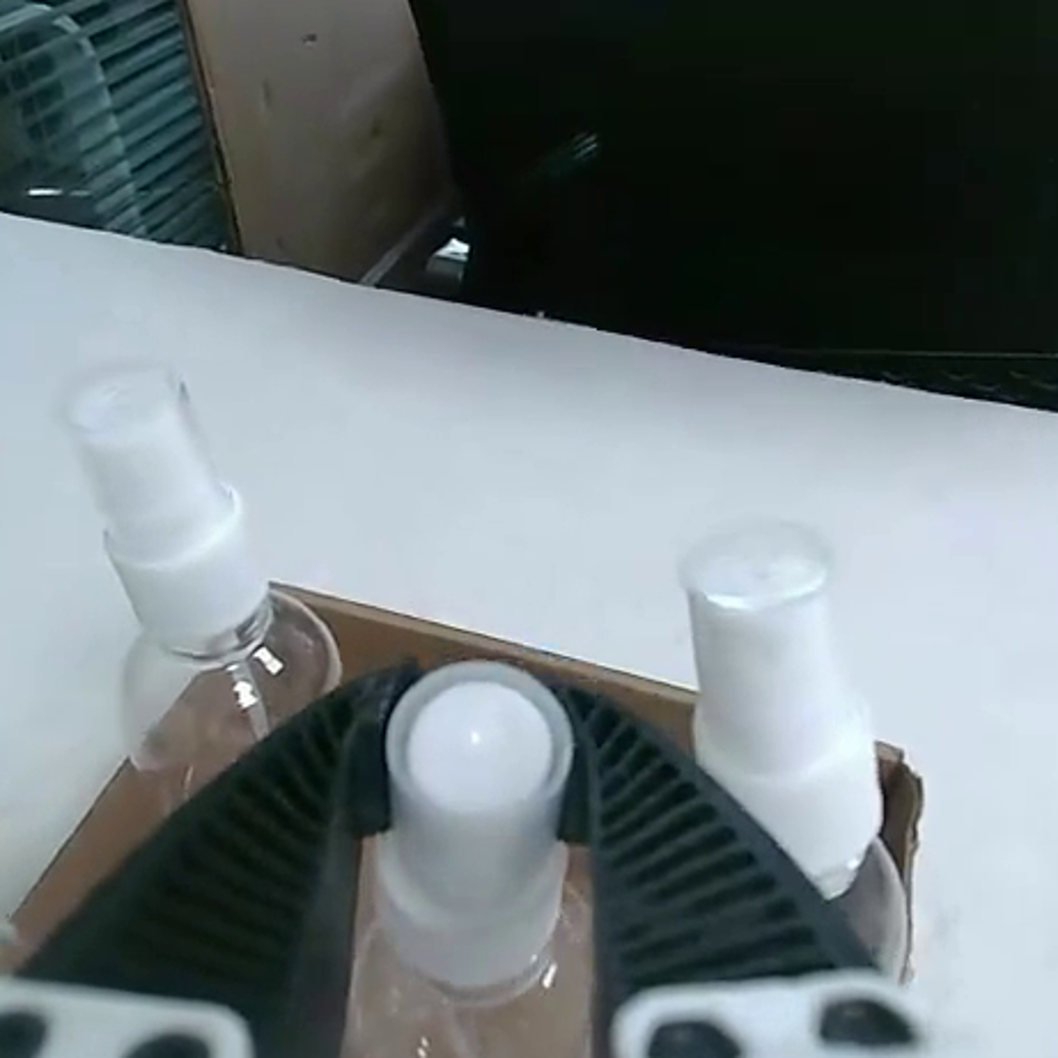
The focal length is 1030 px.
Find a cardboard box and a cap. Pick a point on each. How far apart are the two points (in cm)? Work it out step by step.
Cardboard box: at (377, 641), depth ≈ 26.2 cm
Cap: at (478, 740), depth ≈ 12.2 cm
Gap across the image ≈ 2.9 cm
Depth gap = 26.2 - 12.2 = 14.0 cm
Straight-line distance = sqrt(gap across the image^2 + depth gap^2) = sqrt(2.9^2 + 14.0^2) = 14.3 cm
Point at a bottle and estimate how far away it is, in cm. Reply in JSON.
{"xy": [228, 655], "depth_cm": 17.9}
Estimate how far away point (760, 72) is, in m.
0.422
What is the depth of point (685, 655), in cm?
31.5
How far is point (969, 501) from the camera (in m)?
0.365
